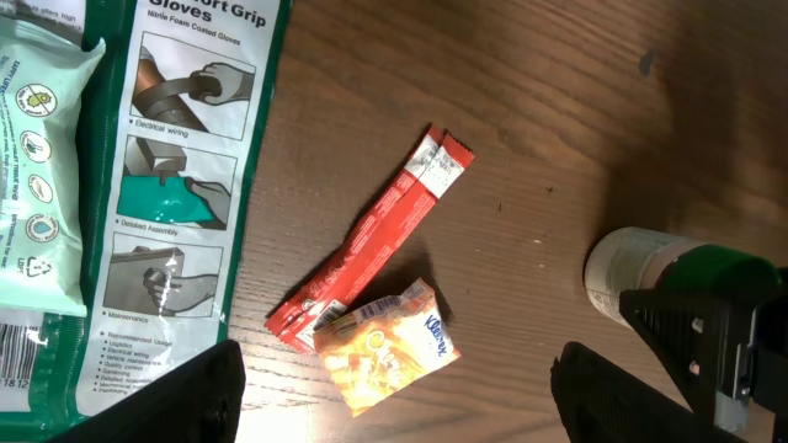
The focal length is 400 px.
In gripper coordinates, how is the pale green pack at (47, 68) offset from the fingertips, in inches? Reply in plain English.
Looks like 5.4 inches to the left, 2.3 inches up and 3.8 inches forward.
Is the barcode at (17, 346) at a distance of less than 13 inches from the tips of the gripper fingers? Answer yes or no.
yes
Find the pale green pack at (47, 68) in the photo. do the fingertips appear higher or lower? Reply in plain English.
The fingertips are lower in the photo.
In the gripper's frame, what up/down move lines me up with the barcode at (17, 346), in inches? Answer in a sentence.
In the end effector's frame, the vertical correction needed to align with the barcode at (17, 346) is 2.6 inches down.
